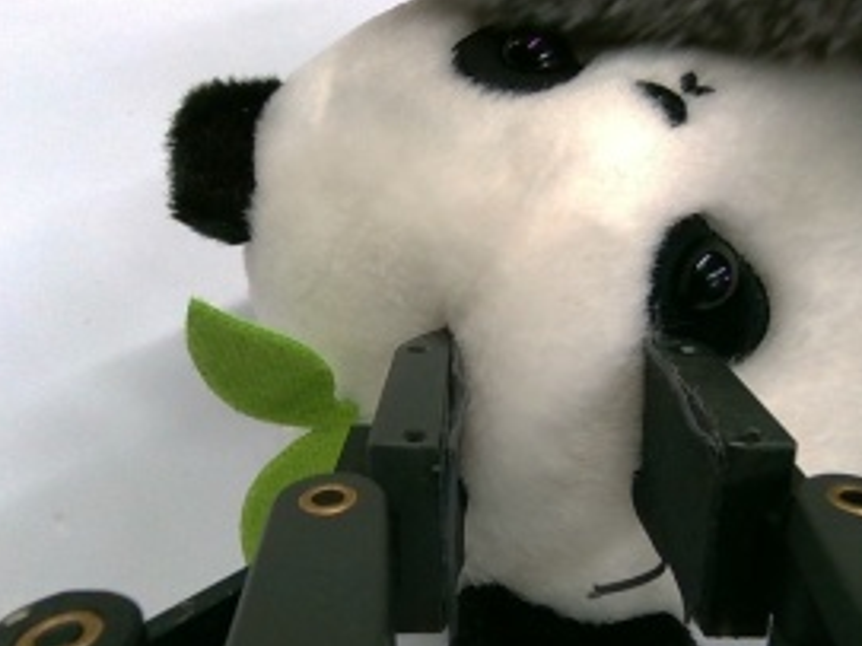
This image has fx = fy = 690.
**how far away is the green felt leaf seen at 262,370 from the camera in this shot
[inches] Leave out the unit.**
4

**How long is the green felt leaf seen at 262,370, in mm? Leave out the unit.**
28

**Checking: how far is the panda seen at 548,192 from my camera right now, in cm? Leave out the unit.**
10

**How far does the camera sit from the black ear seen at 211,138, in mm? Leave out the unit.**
110

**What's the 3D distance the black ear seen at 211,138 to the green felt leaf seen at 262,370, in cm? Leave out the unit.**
4

